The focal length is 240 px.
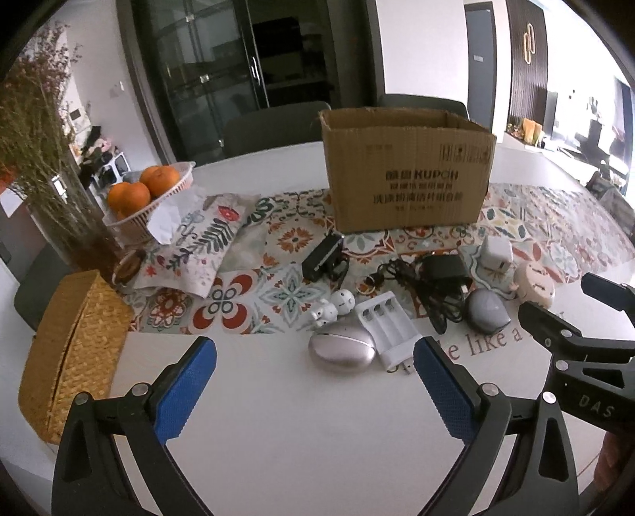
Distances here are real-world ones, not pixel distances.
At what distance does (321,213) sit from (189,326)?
0.865 feet

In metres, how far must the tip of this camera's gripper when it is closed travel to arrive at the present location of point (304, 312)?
0.141

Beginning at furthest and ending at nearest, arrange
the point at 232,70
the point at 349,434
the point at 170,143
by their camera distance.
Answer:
the point at 170,143 → the point at 232,70 → the point at 349,434

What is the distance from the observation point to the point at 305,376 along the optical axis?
0.725 ft

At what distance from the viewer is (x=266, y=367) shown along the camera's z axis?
232 mm

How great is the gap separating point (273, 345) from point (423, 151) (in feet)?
0.911

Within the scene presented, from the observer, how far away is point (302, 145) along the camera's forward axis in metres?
0.639

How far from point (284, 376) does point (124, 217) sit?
44.2cm

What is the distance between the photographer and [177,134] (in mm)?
1350

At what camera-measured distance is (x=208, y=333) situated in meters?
0.267

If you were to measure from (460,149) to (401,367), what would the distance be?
0.259 metres

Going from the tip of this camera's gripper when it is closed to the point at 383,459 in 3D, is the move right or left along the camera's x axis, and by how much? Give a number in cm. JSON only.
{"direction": "right", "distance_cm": 5.9}

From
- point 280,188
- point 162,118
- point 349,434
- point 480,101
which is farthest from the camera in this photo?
point 480,101

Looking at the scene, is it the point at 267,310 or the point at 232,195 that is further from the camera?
the point at 232,195

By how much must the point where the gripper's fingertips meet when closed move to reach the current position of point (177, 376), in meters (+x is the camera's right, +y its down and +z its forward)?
(-0.051, 0.005, -0.056)

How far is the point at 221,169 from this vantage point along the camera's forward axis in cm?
61.9

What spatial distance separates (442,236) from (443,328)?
156 mm

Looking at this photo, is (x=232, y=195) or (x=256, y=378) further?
(x=232, y=195)

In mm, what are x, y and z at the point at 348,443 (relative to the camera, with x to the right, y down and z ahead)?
(29, 152, 173)

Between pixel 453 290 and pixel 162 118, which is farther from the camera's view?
pixel 162 118

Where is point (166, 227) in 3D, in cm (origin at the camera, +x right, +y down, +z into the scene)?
(-20.2, -5.8, 28.5)

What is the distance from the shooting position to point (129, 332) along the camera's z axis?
10.96 inches

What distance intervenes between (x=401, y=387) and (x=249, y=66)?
1.675 m

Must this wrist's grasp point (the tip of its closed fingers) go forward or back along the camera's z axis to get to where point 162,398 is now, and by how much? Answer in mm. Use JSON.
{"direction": "back", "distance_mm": 69}

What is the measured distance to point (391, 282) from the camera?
282mm

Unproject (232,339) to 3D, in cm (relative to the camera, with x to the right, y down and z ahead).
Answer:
(-9.4, 7.9, 25.9)

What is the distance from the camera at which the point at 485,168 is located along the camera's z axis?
0.246 meters
